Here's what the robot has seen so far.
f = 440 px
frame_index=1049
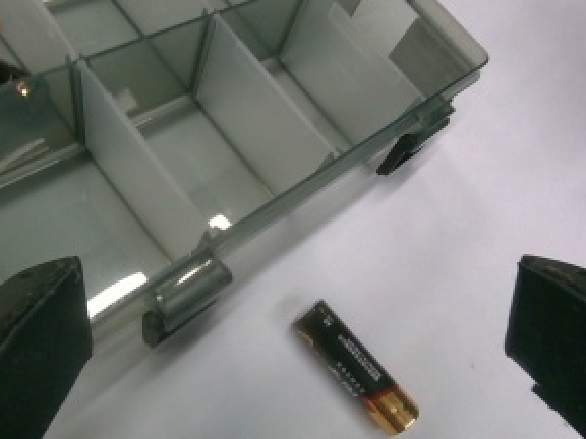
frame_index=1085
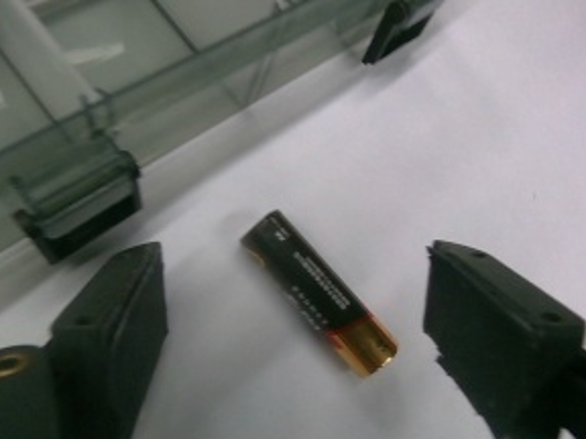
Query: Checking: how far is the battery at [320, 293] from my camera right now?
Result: 11.4cm
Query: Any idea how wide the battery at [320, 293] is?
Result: 1.4cm
